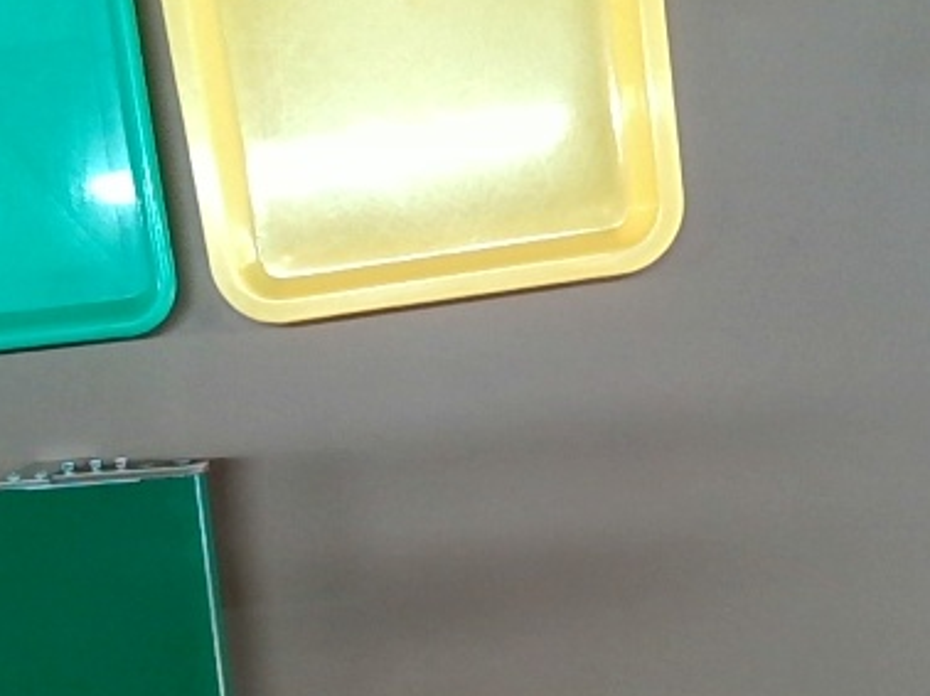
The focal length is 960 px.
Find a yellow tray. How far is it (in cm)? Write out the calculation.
Position in the image: (417, 35)
Opposite edges: (181, 89), (666, 39)
Size in the image = √((666 - 181)² + (89 - 39)²) = 488 px
Actual size ≈ 26.5 cm
Distance = focal length × actual size / size in the image = 960 × 26.5 / 488 = 52.1 cm
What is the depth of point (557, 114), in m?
0.539
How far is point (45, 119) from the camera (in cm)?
54.1
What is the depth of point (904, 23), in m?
0.529
